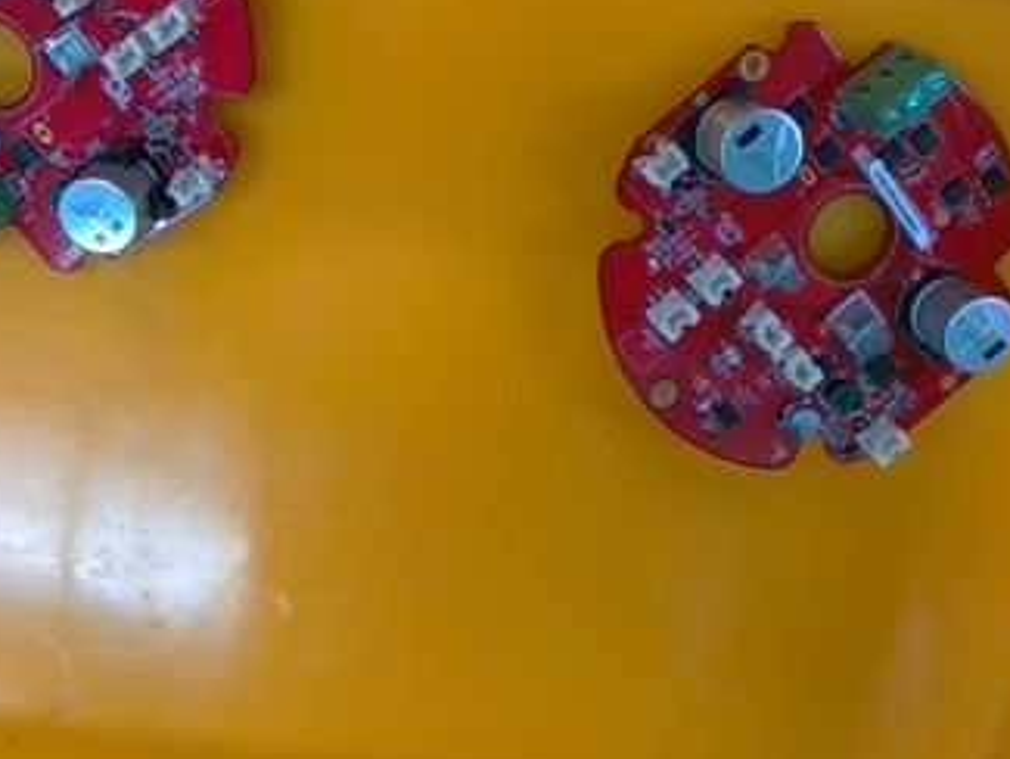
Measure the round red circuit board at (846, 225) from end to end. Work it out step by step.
True size ≈ 9.1 cm
Endpoints: (648, 407), (981, 103)
Size in pixels = √((981 - 648)² + (407 - 103)²) = 451 px
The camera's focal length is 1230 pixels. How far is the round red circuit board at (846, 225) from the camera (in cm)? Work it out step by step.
Depth = focal length × true size / size in pixels = 1230 × 9.1 / 451 = 24.8 cm
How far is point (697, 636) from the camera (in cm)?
29.8
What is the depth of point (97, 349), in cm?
26.8
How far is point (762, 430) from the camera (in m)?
0.26
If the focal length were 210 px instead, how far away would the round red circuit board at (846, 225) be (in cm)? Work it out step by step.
Depth = focal length × true size / size in pixels = 210 × 9.1 / 451 = 4.2 cm
